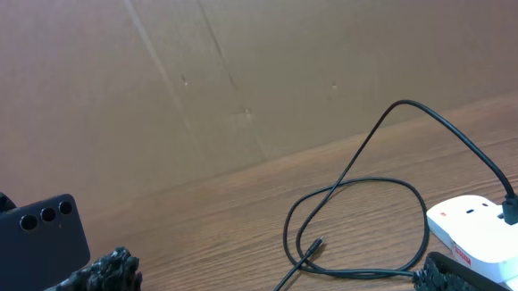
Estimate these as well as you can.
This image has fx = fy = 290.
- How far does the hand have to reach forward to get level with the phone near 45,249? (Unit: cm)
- 12.4 cm
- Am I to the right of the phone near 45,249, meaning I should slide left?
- yep
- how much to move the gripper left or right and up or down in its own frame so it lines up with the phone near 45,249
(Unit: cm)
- left: 21.1 cm; down: 10.7 cm
